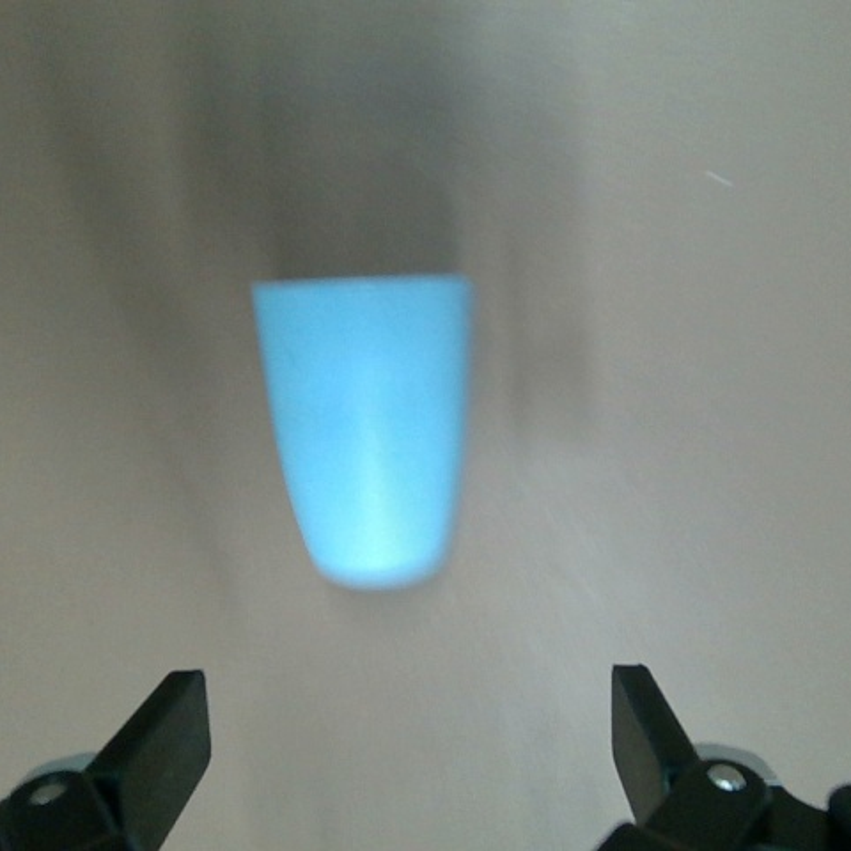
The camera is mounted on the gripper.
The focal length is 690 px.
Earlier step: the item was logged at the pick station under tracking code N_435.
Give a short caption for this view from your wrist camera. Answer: Light-blue cup below an open gripper
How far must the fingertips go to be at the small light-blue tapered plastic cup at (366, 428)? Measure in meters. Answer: 0.084 m
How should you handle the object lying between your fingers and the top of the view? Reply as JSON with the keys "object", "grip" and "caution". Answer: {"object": "light-blue tapered cup", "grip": "close the fingers gently across its sides", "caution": "avoid squeezing hard, as it may deform or slip along the taper"}
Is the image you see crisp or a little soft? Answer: A little soft
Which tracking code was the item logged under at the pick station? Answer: N_435
